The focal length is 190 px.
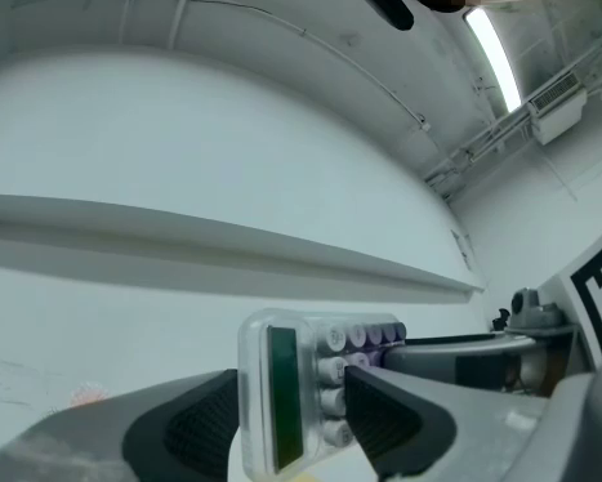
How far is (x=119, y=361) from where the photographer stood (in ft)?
0.980

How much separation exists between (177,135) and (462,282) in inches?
86.92

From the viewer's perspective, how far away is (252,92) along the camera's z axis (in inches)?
40.89

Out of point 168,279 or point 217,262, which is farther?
point 217,262

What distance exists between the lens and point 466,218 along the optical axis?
8.808 ft

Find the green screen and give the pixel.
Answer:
(281, 395)

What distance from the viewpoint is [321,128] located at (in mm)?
1241

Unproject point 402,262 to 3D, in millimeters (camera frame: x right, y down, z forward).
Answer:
(505, 95, 905)

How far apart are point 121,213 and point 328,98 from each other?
183.5 centimetres

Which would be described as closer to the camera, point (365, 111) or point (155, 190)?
point (155, 190)

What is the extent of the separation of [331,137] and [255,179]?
0.870 meters

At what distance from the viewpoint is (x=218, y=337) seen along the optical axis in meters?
0.466

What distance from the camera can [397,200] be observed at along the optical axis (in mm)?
1322

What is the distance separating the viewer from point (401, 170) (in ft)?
6.244

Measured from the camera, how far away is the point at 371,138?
191.5cm

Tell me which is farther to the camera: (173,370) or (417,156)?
(417,156)

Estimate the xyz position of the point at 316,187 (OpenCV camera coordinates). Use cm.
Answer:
(6.5, -22.2, 80.0)

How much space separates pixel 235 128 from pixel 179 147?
0.931ft
